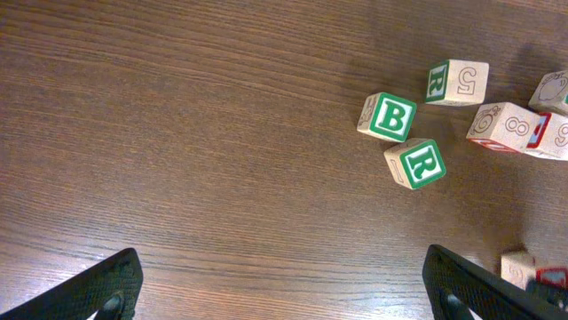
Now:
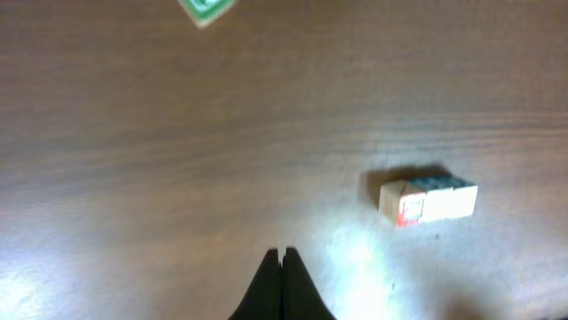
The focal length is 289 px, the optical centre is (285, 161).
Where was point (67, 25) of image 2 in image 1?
[298, 165]
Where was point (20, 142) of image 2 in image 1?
[232, 243]
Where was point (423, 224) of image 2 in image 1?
out of view
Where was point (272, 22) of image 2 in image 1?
[451, 186]
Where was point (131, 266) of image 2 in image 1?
out of view
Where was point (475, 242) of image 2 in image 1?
out of view
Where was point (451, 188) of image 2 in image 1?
out of view
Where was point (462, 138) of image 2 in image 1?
out of view
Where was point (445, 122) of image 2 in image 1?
out of view
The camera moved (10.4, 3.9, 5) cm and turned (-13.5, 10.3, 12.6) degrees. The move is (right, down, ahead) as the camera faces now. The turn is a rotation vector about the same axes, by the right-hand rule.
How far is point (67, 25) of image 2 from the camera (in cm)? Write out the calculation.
In image 1: (298, 165)
Lens distortion: small
Corrected for the turn = (298, 165) rotated by (13.5, -10.3, -12.6) degrees = (239, 99)
Shift in x = 239 - 67 = 172 px
Pixels from centre = 239 - 285 = -46 px
Depth = (focal length * move right - pixels from centre * move ahead) / shift = (289 * 10.4 - (-46) * 5) / 172 = (3005.6 - (-230)) / 172 = 3235.6 / 172 = 18.8 cm
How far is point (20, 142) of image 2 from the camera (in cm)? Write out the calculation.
In image 1: (232, 243)
Lens distortion: small
Corrected for the turn = (232, 243) rotated by (13.5, -10.3, -12.6) degrees = (192, 190)
Shift in x = 192 - 20 = 172 px
Pixels from centre = 192 - 285 = -93 px
Depth = (focal length * move right - pixels from centre * move ahead) / shift = (289 * 10.4 - (-93) * 5) / 172 = (3005.6 - (-465)) / 172 = 3470.6 / 172 = 20.2 cm
